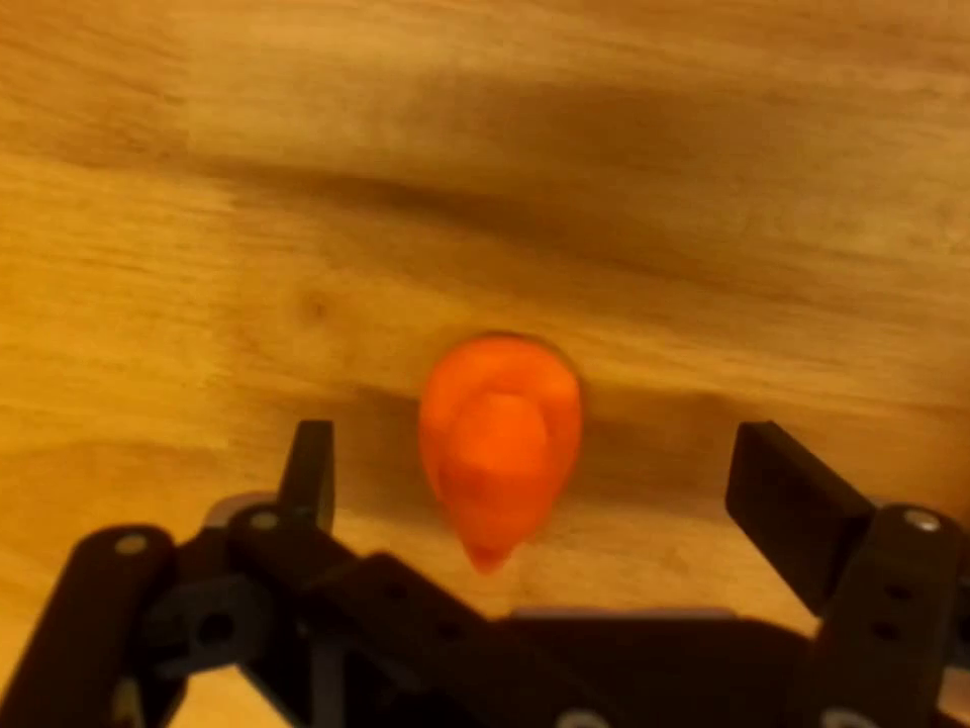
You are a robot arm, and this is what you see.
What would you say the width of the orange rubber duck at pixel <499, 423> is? Maybe 3.5 centimeters.
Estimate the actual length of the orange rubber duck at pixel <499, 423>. Around 5.3 centimeters long.
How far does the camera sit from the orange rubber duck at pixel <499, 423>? It's 15.5 centimeters away.
